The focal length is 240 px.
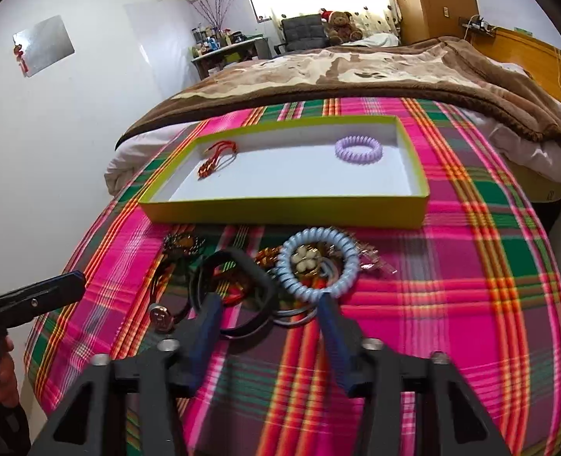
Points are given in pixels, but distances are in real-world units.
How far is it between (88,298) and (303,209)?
246 millimetres

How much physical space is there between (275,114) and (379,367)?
0.415 metres

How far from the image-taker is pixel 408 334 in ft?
0.381

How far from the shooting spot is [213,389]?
117 mm

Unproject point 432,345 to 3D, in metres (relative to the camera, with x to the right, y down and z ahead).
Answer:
(0.091, 0.067, 0.107)

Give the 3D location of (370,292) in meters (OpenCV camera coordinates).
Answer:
(0.058, 0.041, 0.142)

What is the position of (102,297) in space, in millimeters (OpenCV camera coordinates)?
(-184, 70, 189)

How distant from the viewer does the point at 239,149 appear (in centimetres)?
31.8

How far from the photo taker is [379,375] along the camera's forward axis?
60mm

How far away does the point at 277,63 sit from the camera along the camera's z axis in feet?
4.040

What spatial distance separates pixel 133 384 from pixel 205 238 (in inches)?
6.38

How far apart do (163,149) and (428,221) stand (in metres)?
0.460

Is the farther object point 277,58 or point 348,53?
point 277,58

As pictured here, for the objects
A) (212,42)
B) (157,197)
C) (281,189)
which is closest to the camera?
(281,189)

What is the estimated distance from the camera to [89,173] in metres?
1.098

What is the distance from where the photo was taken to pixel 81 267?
0.231 metres

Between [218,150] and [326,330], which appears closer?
[326,330]

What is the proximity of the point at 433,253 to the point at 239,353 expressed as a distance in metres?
0.151

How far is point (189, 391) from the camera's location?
0.059 metres

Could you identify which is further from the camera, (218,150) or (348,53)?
(348,53)

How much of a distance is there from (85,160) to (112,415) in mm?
1602

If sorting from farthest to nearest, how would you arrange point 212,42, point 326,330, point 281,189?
point 212,42 > point 281,189 > point 326,330

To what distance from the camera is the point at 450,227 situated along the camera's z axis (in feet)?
0.518
